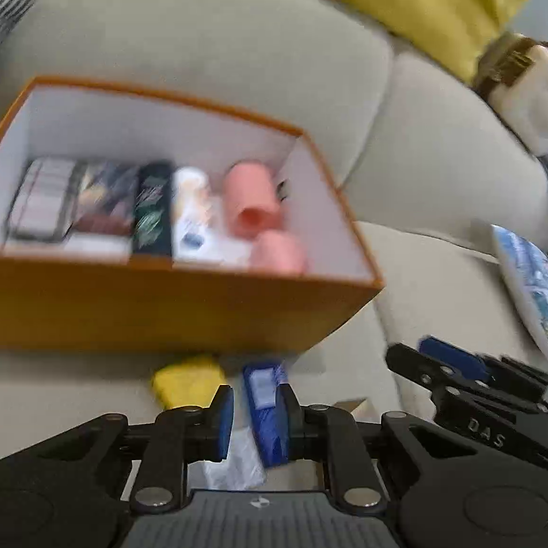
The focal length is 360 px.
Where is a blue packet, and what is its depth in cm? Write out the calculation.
Location: (265, 410)
Edge pixels: (263, 362), (271, 468)
Apparent size = sqrt((271 - 263)**2 + (468 - 362)**2) = 106 px
True size ~ 8.9 cm
Distance from the camera = focal length * true size / apparent size = 360 * 8.9 / 106 = 30.2 cm
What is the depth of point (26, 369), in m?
0.221
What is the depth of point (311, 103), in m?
0.392
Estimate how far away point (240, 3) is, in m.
0.283
